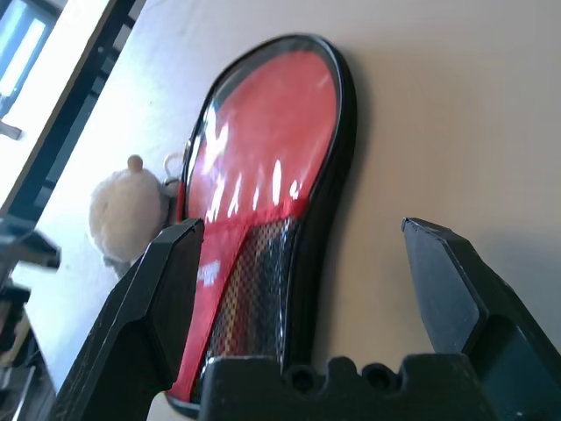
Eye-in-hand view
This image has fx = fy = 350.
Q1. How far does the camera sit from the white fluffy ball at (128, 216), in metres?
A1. ~0.308 m

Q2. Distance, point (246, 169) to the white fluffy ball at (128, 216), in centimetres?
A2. ~12.9 cm

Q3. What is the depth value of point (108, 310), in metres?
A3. ~0.077 m

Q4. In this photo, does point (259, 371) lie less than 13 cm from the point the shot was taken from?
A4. yes

